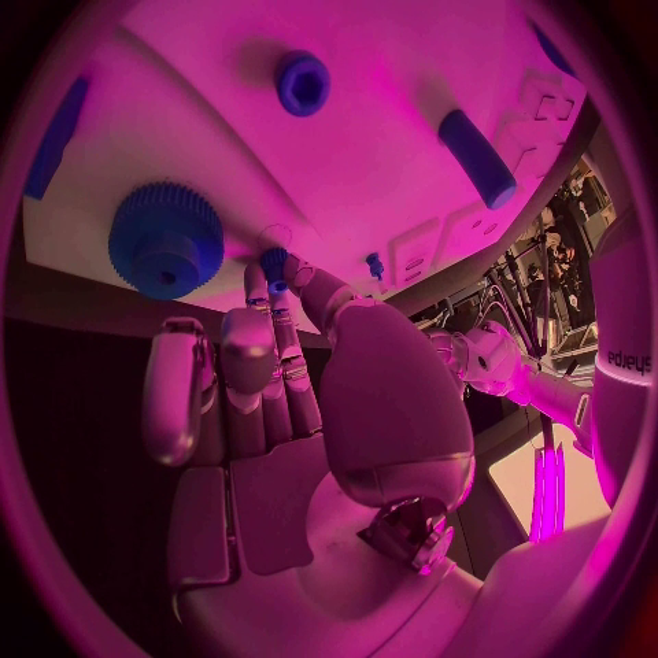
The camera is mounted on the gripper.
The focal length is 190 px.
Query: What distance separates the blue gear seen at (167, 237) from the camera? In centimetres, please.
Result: 5.8 centimetres or so.
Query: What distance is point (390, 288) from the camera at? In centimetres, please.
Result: Depth: 27.6 centimetres.
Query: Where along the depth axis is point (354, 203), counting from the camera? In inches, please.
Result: Roughly 3.7 inches.
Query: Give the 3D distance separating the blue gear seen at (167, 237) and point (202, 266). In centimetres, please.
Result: That's roughly 2.7 centimetres.
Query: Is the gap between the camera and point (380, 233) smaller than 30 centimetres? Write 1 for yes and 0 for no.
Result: 1
